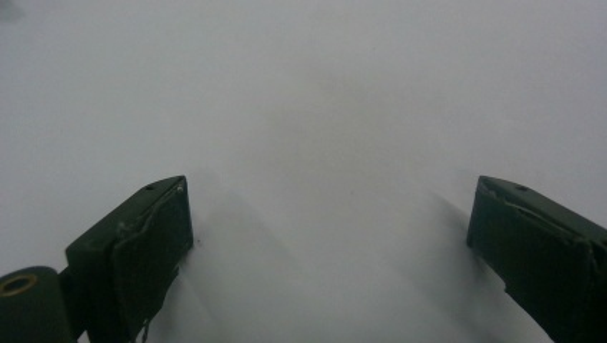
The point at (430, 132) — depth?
The depth of the point at (430, 132) is 128 mm.
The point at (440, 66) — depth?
The depth of the point at (440, 66) is 141 mm.
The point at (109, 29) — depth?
The depth of the point at (109, 29) is 149 mm.
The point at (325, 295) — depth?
The depth of the point at (325, 295) is 103 mm.
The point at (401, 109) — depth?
The depth of the point at (401, 109) is 132 mm.
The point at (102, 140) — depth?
The depth of the point at (102, 140) is 124 mm.
